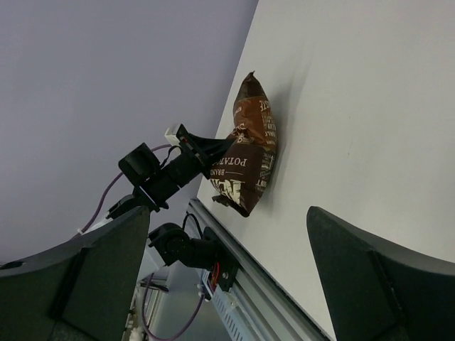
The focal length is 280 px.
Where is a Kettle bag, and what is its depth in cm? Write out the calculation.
Pixel: (252, 149)
Edge pixels: (228, 205), (267, 99)
Apparent size = √((267 - 228)² + (205 - 99)²) = 113 px
Real size ≈ 21.5 cm
Distance = focal length · real size / apparent size = 280 · 21.5 / 113 = 53.3 cm
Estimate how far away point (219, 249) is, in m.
0.608
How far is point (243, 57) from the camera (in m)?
0.803
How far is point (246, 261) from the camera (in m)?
0.528
